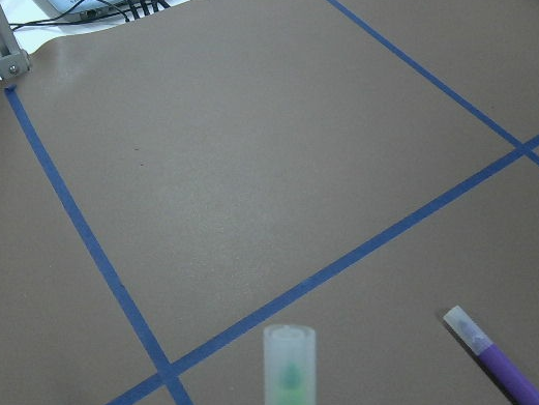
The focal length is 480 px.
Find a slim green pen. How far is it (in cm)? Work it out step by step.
Position in the image: (290, 391)
Edge pixels: (264, 391), (316, 390)
Size in the image = √((316 - 264)² + (391 - 390)²) = 52 px
Real size ≈ 1.6 cm
Distance from the camera = focal length · real size / size in the image = 480 · 1.6 / 52 = 14.8 cm
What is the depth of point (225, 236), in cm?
41.0
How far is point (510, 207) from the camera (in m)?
0.433
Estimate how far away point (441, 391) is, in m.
0.339
